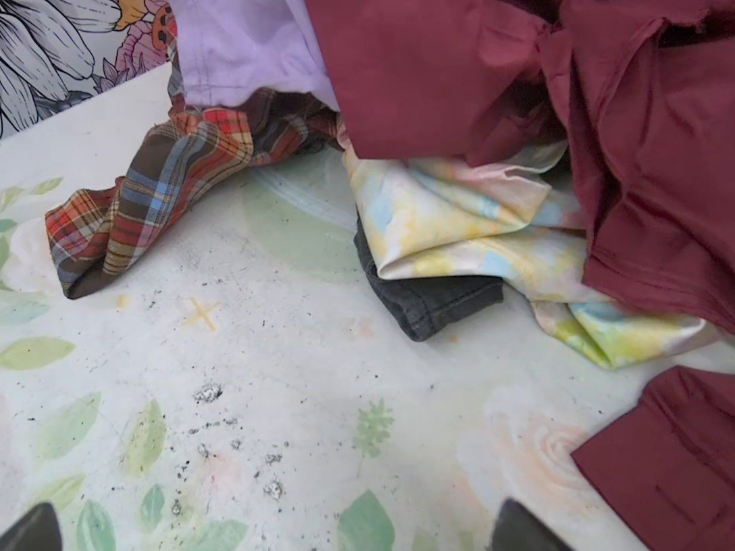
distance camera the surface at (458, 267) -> 26 centimeters.
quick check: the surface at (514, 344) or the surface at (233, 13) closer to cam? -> The surface at (233, 13).
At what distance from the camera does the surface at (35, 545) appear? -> 7 centimeters.
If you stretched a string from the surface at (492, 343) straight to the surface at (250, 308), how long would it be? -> 17 centimeters.
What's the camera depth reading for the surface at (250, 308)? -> 32 centimeters.
